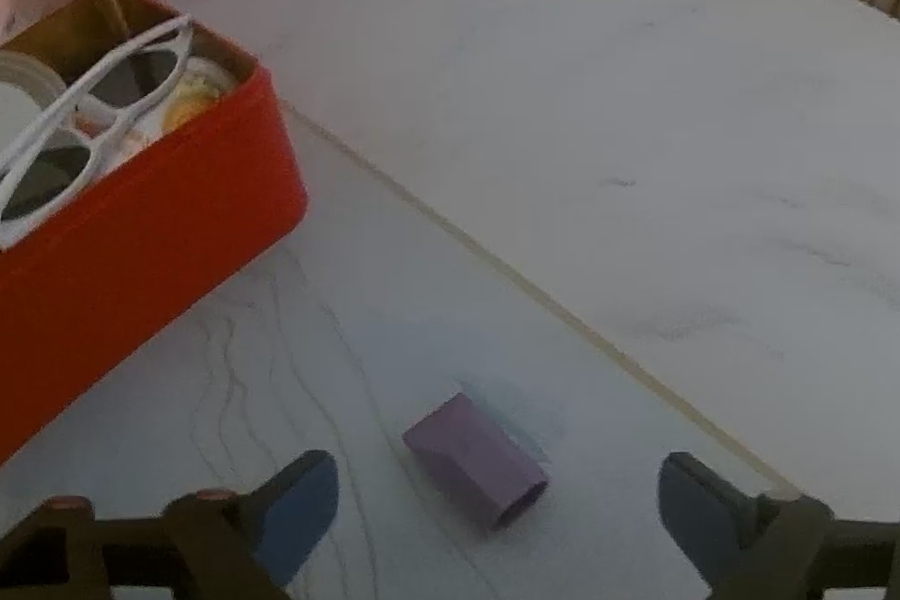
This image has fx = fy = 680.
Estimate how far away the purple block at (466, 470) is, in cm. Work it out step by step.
Physical size ≈ 2.4 cm
Edge pixels: (443, 494), (506, 431)
Apparent size = √((506 − 443)² + (494 − 431)²) = 89 px
Depth = focal length × physical size / apparent size = 680 × 2.4 / 89 = 18.3 cm
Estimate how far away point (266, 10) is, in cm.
36.2
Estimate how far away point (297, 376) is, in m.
0.205
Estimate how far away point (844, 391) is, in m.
0.193
